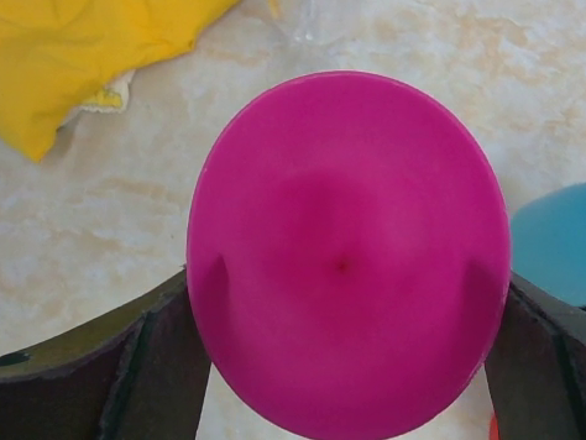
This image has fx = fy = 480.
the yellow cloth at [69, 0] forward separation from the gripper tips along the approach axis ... 29.7cm
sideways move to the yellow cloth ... Left 23.0cm
